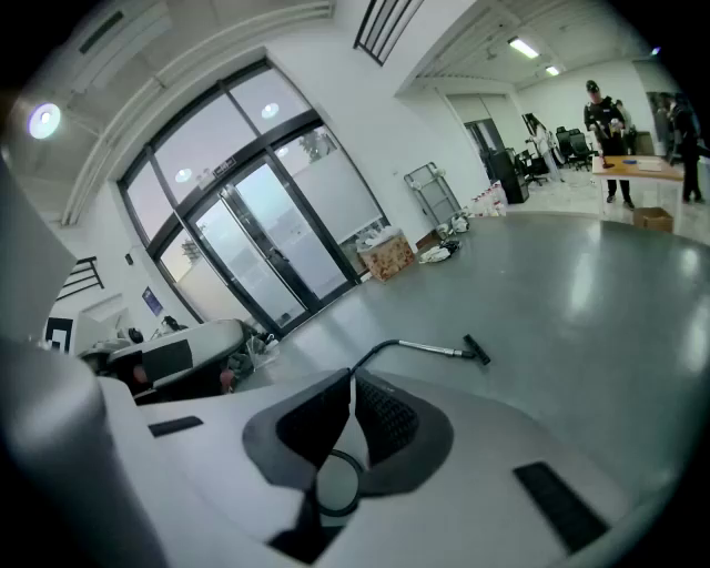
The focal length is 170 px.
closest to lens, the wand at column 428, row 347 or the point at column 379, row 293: The wand at column 428, row 347
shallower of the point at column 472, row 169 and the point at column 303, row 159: The point at column 303, row 159
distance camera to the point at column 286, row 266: 2.38 m
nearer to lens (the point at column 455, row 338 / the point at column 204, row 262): The point at column 455, row 338
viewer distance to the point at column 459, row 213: 2.31 m
